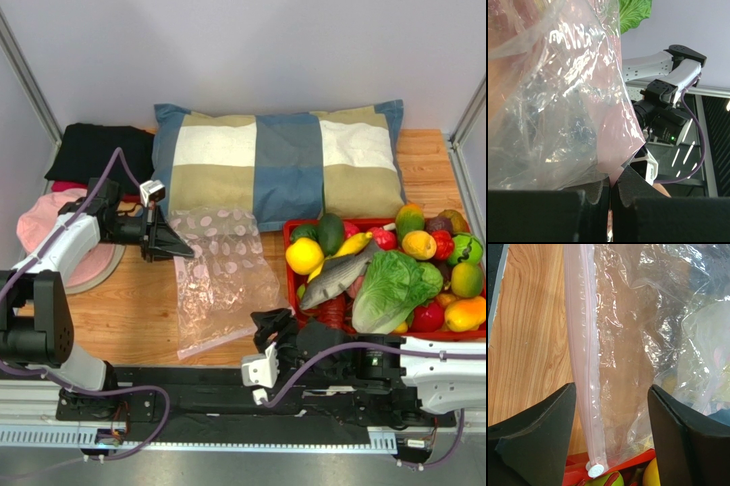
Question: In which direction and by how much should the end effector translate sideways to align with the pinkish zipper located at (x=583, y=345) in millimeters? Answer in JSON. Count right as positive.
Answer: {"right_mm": -18}

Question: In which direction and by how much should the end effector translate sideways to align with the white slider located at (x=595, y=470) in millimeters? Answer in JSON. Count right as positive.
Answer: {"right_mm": -13}

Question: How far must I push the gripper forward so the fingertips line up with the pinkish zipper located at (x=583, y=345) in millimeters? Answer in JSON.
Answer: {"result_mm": 22}

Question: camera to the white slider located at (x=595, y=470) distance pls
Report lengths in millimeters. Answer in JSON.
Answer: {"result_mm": 185}

